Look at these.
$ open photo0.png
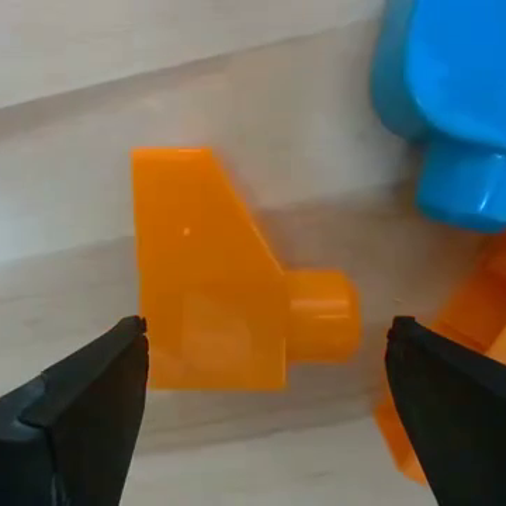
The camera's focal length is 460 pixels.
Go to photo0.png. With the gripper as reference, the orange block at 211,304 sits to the left.
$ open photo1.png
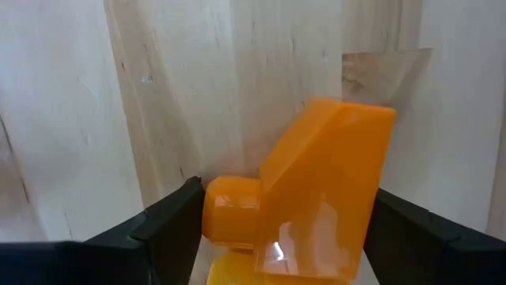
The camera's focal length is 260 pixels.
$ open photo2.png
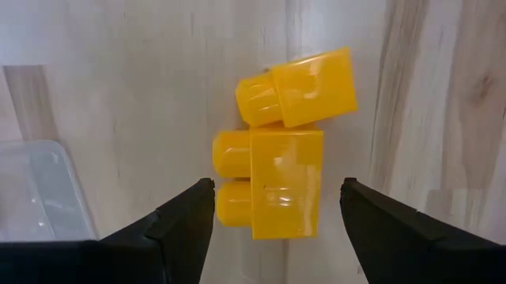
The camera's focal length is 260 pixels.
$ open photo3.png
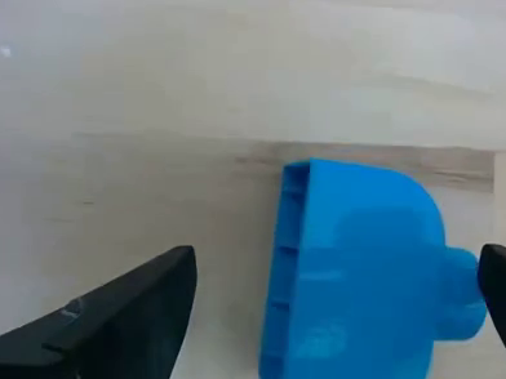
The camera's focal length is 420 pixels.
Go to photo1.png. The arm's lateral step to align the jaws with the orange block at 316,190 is 1.0 centimeters to the right.
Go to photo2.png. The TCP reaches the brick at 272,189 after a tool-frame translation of 0.1 centimeters to the left, 1.5 centimeters down and 2.5 centimeters forward.
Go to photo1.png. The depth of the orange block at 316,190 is 8.5 centimeters.
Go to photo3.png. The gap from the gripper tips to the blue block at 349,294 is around 1.1 centimeters.
